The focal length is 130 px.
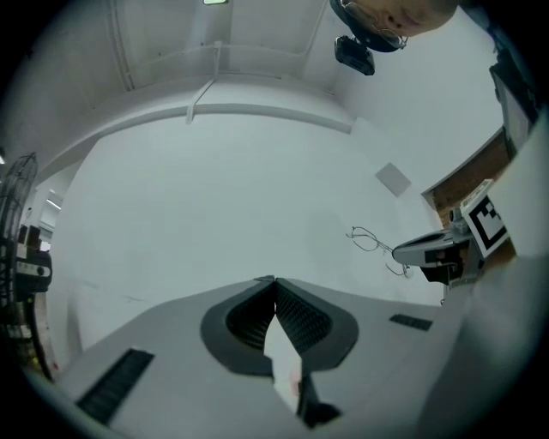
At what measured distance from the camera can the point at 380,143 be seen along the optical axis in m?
0.682

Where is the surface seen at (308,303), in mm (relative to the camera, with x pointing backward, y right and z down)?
(-68, 20, 51)

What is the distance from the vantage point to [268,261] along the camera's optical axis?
39.7 cm

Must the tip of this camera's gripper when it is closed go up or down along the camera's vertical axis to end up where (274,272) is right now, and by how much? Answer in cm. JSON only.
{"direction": "down", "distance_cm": 11.5}

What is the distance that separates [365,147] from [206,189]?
3.613 feet

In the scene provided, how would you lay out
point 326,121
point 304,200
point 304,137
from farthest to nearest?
point 326,121, point 304,137, point 304,200

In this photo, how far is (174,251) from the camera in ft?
1.144

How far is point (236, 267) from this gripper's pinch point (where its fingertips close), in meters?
0.306

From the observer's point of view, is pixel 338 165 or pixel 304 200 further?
pixel 338 165

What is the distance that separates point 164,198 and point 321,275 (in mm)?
643

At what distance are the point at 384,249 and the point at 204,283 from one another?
0.757 meters

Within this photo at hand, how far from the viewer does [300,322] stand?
7.3 cm

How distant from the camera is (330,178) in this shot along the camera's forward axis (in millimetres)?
605

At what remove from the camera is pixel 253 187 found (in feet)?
1.626

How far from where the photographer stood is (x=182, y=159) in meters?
0.489

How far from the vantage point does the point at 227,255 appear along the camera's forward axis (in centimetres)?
38.0

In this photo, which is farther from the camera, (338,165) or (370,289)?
(338,165)

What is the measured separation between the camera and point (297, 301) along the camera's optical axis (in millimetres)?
77

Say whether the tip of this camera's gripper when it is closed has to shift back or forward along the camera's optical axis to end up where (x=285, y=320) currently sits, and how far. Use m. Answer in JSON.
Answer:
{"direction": "back", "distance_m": 0.020}

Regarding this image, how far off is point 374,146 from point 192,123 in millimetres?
1228

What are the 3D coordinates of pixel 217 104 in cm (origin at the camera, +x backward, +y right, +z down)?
(-63.8, -37.2, -74.5)

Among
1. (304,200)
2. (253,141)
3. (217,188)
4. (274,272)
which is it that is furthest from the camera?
(253,141)

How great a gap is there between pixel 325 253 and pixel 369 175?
65.1 cm

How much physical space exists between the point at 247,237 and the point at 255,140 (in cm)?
51.8

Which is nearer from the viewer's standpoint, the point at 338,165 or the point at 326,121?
the point at 338,165

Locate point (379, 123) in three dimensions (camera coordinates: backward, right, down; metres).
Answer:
(-0.764, 0.884, -0.799)

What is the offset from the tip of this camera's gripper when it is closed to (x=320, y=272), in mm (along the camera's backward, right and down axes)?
(-301, 149, 132)
